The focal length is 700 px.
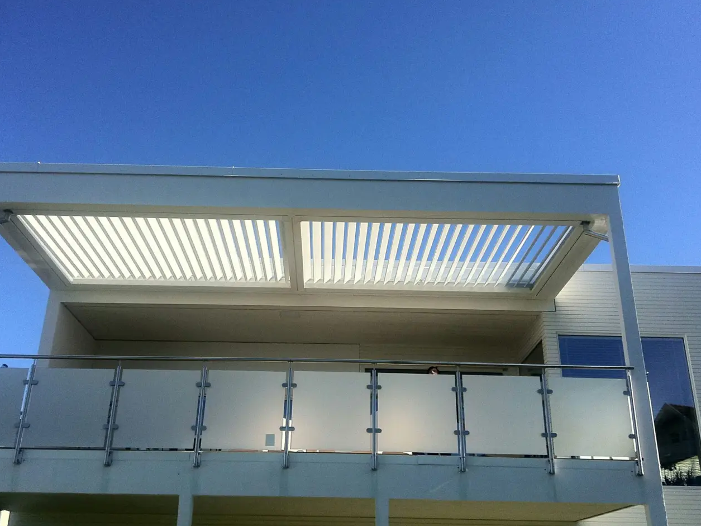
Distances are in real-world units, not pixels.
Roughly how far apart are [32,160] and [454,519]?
7.18m

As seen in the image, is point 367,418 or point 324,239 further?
point 324,239

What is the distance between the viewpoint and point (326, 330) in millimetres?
11498

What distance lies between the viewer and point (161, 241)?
8.94 m

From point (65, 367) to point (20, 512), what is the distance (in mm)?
2178

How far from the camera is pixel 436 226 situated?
856 cm

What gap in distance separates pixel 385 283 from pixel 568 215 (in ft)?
10.3

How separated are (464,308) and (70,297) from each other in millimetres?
5824

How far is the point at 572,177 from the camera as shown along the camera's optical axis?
8025mm

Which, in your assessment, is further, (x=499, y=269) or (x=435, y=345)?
(x=435, y=345)

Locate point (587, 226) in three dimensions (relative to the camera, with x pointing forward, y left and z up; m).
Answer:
(8.24, -2.77, 0.42)

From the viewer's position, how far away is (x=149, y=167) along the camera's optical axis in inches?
307

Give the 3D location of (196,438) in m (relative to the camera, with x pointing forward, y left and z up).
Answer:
(7.18, 1.59, -1.81)

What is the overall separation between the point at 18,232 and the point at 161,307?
2.53 metres

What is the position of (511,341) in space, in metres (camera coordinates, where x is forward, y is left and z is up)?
(11.87, -2.72, -1.33)

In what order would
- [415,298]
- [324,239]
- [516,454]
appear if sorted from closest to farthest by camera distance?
[516,454]
[324,239]
[415,298]

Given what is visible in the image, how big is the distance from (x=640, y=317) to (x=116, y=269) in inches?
307

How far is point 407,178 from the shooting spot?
7.89 meters

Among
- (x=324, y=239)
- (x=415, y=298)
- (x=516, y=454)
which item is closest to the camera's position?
(x=516, y=454)

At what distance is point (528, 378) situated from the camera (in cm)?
746

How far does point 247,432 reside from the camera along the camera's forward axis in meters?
7.32

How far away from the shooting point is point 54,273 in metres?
9.70
